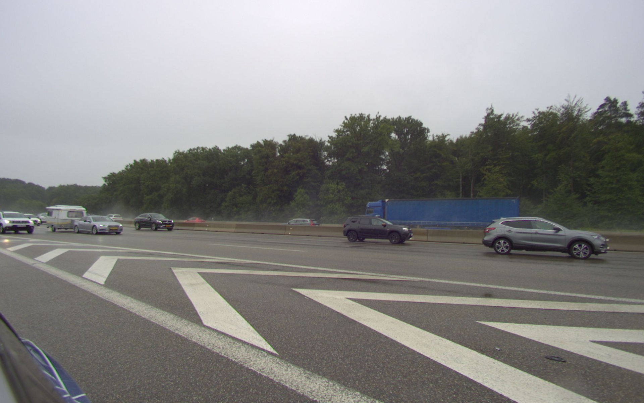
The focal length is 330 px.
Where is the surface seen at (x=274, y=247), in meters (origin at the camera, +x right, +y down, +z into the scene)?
(-2.09, 2.21, 16.35)

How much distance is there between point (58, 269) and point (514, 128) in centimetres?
9086

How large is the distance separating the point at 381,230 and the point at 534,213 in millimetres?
20824

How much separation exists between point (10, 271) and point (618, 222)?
228 ft

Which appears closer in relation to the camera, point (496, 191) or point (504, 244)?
point (504, 244)

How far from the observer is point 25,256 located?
11205mm

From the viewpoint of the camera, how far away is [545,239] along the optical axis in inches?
525

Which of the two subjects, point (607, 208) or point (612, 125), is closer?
point (607, 208)

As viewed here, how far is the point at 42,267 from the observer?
28.8 ft

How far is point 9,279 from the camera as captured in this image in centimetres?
717

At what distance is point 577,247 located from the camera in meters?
12.8

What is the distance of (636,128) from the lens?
70145 millimetres

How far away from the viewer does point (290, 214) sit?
79.3m

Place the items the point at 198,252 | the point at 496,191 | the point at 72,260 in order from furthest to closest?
the point at 496,191 → the point at 198,252 → the point at 72,260

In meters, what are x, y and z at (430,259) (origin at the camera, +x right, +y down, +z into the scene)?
(3.92, 1.99, 11.51)

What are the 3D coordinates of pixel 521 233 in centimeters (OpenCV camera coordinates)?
(841, 135, 1378)

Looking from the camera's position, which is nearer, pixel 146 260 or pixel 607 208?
pixel 146 260

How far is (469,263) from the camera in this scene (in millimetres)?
10474

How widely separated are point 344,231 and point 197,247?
9158mm

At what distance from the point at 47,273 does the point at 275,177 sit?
7221 centimetres

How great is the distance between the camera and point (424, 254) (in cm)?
1343

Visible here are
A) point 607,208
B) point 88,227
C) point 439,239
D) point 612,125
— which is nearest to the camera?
point 439,239

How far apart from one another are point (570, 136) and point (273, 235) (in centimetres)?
7390
